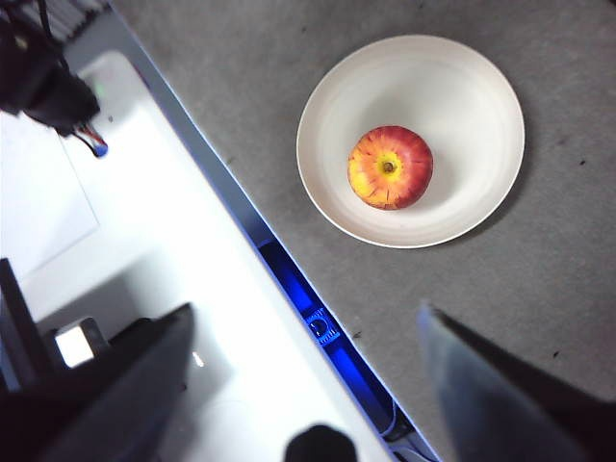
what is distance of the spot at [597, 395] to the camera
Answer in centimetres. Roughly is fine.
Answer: Roughly 34 centimetres.
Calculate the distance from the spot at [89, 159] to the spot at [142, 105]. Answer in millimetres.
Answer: approx 85 millimetres
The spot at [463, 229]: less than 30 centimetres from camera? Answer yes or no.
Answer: No
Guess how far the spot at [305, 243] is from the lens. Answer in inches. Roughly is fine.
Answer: About 16 inches.
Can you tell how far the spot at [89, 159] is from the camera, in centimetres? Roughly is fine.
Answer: The camera is 49 centimetres from the spot at [89, 159].
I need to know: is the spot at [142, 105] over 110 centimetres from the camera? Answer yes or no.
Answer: No
